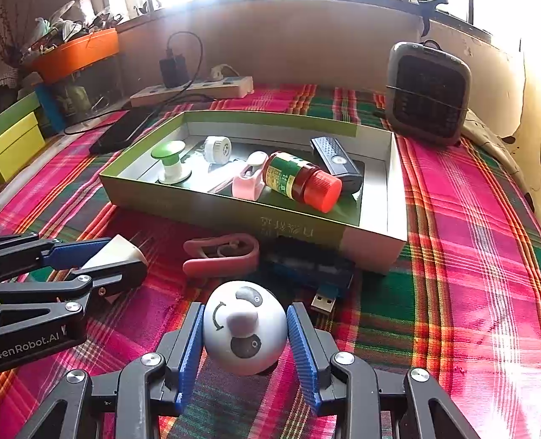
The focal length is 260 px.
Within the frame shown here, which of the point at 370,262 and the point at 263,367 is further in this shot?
the point at 370,262

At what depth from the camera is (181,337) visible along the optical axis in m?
0.085

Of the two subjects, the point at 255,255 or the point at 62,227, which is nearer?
the point at 255,255

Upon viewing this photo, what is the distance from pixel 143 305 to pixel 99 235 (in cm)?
9.3

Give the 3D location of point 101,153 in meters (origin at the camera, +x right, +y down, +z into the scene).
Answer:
(-0.240, -0.102, 0.308)

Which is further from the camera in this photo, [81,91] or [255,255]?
[81,91]

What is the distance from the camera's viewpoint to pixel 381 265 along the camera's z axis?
0.492 ft

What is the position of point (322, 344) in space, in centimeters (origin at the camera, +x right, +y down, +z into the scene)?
(1.9, 4.4, 8.4)

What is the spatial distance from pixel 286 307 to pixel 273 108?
12.50 inches

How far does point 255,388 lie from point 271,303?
0.155 ft

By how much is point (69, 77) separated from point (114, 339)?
60.8 centimetres

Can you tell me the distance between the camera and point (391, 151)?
221 millimetres

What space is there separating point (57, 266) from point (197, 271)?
101 millimetres

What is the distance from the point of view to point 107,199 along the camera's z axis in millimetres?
227

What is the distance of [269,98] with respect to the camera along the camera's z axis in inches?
16.30

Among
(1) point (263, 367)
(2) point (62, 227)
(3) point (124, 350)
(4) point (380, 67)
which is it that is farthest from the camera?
(4) point (380, 67)

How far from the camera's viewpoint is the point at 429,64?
0.238 metres

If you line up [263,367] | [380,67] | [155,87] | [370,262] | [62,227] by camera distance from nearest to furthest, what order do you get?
1. [263,367]
2. [370,262]
3. [62,227]
4. [380,67]
5. [155,87]

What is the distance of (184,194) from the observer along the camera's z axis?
0.551 feet

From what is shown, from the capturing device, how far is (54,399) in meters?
0.039

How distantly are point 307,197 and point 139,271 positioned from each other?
12.4cm

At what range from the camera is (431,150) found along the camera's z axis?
286mm

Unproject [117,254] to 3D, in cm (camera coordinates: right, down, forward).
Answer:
(-10.1, 2.2, 14.9)
